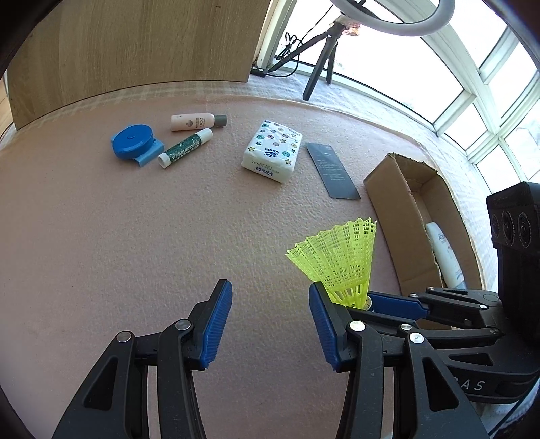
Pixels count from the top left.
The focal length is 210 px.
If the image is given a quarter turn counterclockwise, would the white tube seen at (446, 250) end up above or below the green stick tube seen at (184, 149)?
above

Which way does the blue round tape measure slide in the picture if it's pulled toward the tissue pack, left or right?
right

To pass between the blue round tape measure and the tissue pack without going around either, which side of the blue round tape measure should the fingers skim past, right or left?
right

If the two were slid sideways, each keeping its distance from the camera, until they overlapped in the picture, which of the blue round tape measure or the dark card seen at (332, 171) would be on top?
the blue round tape measure

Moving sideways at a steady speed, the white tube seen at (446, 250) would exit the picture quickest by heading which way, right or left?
right

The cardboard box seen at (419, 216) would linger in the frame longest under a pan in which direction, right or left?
right

